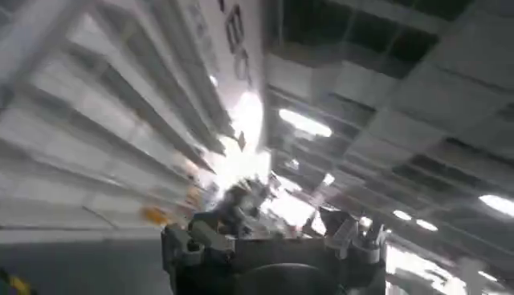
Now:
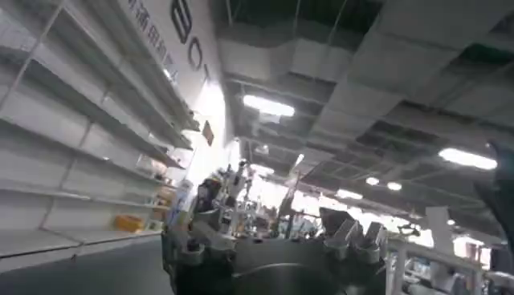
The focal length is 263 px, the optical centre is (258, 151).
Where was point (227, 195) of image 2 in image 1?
[252, 206]
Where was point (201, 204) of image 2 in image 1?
[225, 209]
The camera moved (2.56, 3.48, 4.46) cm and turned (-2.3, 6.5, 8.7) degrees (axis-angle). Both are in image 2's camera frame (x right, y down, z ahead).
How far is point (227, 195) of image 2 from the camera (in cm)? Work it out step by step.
Match in image 1: (252, 206)
Lens distortion: small
Without the rotation = (252, 206) rotated by (2.3, -6.5, -8.7) degrees = (230, 198)
Shift in x = 230 - 227 = 3 px, too small to triangulate
Depth ~ 418.4 cm
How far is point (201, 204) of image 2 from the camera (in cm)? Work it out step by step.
Match in image 1: (225, 209)
Lens distortion: small
Without the rotation = (225, 209) rotated by (2.3, -6.5, -8.7) degrees = (203, 206)
Shift in x = 203 - 201 = 2 px, too small to triangulate
Depth ~ 441.8 cm
